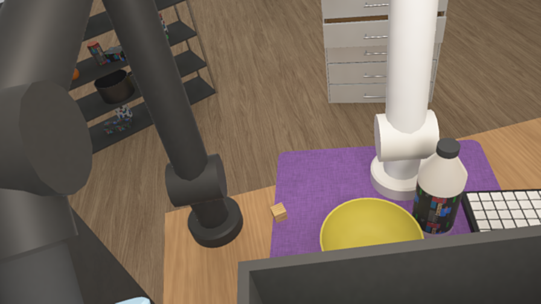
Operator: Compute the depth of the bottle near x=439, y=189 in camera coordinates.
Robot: 54.2 cm.
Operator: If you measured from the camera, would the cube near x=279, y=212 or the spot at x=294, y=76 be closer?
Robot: The cube near x=279, y=212 is in front.
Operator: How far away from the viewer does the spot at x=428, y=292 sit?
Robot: It's about 45.1 cm away.
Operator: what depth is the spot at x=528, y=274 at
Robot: Around 42.8 cm.
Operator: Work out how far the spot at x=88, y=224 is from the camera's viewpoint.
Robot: 186.5 cm or so.
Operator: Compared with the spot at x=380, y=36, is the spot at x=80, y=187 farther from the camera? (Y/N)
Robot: N
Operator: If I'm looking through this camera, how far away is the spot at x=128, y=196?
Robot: Roughly 195.4 cm.
